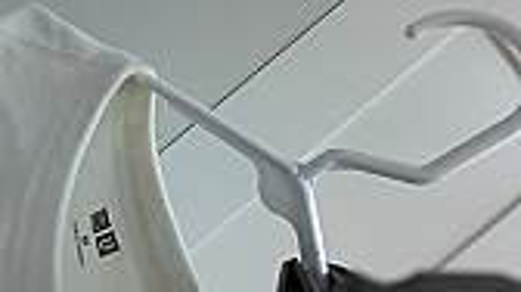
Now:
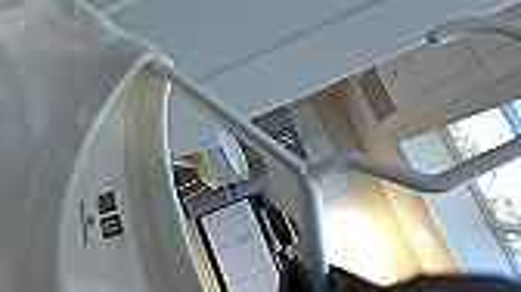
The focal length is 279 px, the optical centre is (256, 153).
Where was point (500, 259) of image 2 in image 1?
out of view
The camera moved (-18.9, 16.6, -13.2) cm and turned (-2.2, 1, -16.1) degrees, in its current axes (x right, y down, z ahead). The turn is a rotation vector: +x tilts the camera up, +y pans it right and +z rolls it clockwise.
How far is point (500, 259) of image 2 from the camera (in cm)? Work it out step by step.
In image 1: out of view, so can't triangulate
Depth ≈ 253.3 cm
